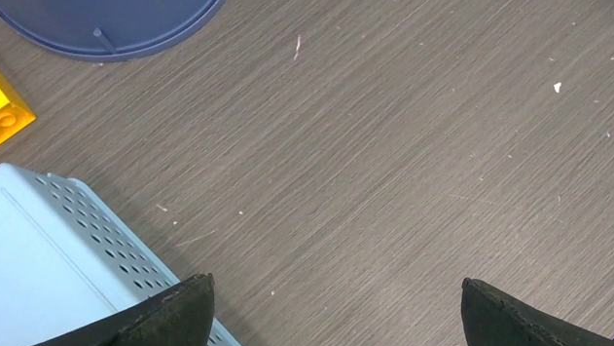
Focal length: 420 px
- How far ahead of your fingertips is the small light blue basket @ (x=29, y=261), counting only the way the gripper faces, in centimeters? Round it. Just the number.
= 7
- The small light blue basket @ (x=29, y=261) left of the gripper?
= Yep.
